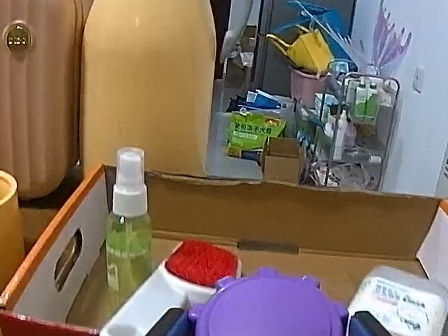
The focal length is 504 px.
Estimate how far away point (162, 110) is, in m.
0.468
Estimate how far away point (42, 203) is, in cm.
50.1
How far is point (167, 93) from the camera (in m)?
0.464
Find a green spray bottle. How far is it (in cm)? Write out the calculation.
Pixel: (128, 233)
Opposite edges: (106, 231), (151, 230)
Size in the image = sqrt((151 - 106)**2 + (231 - 230)**2) = 45 px
Physical size ~ 3.0 cm
Distance = focal length * physical size / size in the image = 504 * 3.0 / 45 = 33.6 cm
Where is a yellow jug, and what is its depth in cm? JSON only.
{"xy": [150, 46], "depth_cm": 43.9}
